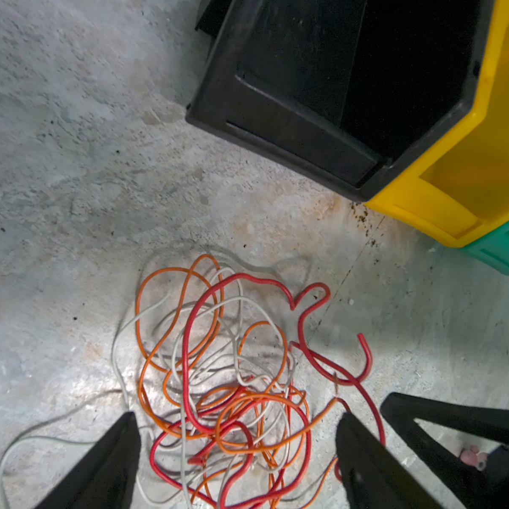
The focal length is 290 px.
1. Gust hitting the yellow plastic bin seen at (476, 183) on its outward-facing side: would it move left or right in the photo?
Left
2. If the image were rotated by four quarter turns, would the yellow plastic bin seen at (476, 183) sit on the right or left?
Right
